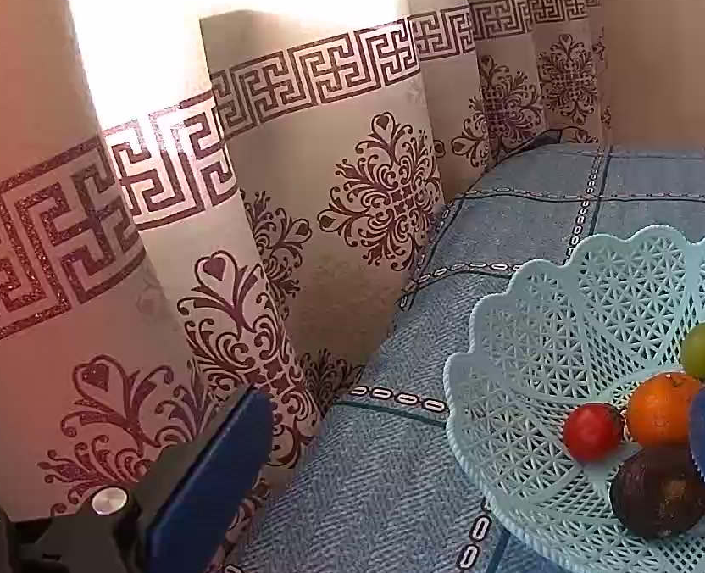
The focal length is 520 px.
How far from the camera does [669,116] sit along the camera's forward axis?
0.953m

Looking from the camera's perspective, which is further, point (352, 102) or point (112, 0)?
point (352, 102)

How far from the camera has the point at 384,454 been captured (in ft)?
0.815

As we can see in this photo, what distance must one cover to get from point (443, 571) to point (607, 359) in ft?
0.464

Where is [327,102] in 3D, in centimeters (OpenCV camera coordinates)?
(-2.3, -13.9, 38.4)

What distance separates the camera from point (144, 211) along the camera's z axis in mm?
221

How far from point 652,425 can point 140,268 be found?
208 mm

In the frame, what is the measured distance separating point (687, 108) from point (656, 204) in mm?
797

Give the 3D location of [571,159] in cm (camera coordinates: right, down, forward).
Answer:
(22.8, -13.4, 50.4)

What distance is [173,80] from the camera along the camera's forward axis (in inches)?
7.99

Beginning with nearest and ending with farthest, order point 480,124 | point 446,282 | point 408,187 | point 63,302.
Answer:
point 63,302 → point 446,282 → point 408,187 → point 480,124

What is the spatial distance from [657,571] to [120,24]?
11.66 inches

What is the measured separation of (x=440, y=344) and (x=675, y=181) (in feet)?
0.926

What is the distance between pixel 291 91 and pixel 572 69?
524 millimetres

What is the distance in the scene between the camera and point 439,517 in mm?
213

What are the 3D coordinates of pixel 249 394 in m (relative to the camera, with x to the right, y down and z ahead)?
(-0.022, 0.023, 0.108)

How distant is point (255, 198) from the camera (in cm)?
39.1

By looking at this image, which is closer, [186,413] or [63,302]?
[63,302]

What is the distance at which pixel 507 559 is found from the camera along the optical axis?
184mm

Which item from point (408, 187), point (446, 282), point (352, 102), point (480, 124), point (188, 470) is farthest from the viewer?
point (480, 124)

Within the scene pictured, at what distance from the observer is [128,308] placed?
0.584ft

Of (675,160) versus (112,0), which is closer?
(112,0)

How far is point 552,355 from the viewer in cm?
25.0
